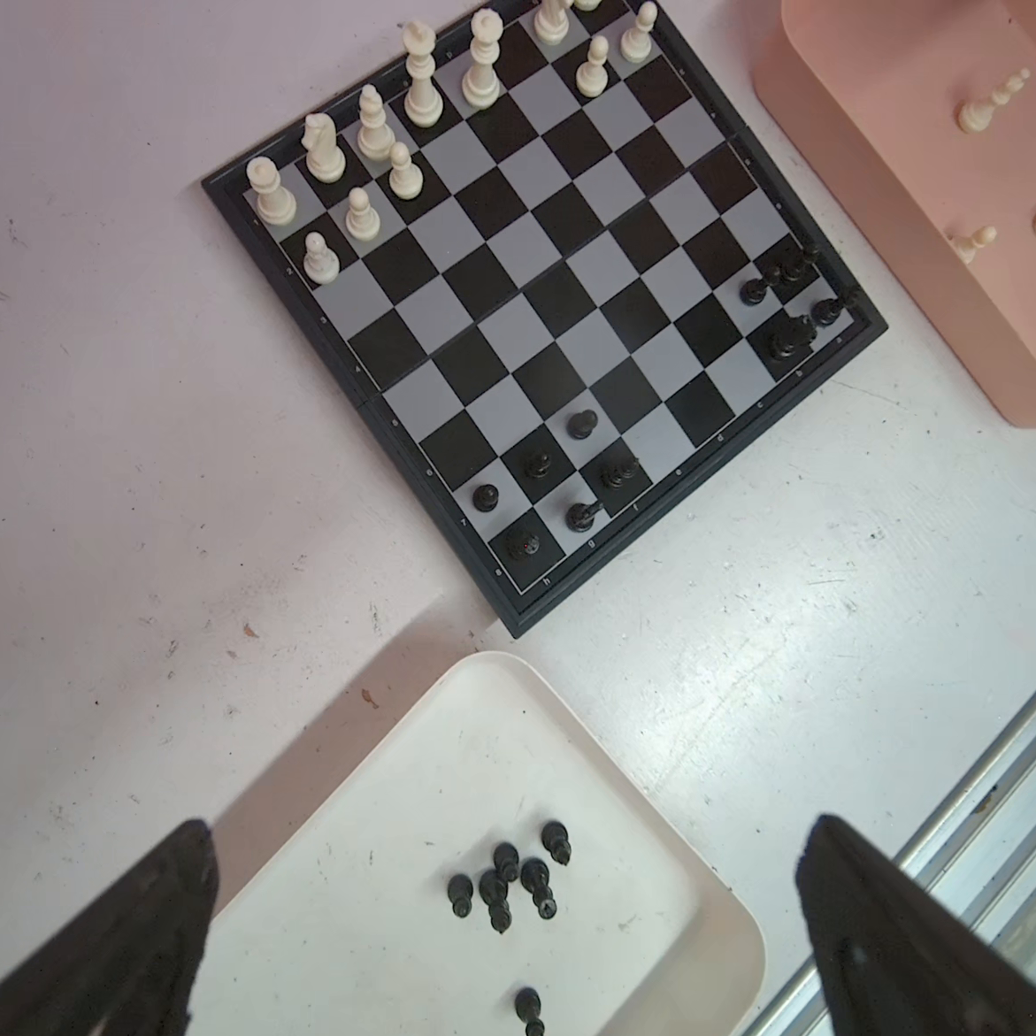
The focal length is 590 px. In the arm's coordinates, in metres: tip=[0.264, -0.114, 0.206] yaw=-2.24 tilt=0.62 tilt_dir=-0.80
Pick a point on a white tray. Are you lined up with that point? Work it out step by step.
White tray: at (457, 735)
Spot straight below the gripper: (459, 697)
Error right in the picture ~ -0.001 m
Error up in the picture ~ -0.017 m
Picture right, in the arm's axes = (cos(yaw), sin(yaw)) = (cos(-2.24), sin(-2.24)) = (-0.620, -0.784)
Picture up, in the arm's axes = (-sin(yaw), cos(yaw)) = (0.784, -0.620)
Move = error right * picture right + error up * picture up = -0.001 * (-0.620, -0.784) + (-0.017) * (0.784, -0.620) = (-0.013, 0.011) m
New position = tip + move = (0.264, -0.114) + (-0.013, 0.011) = (0.251, -0.103) m
Length of the move = sqrt((-0.013)**2 + 0.011**2) = 0.017 m
Lined up (within 0.02 m)? 0.017 < 0.02, so yes
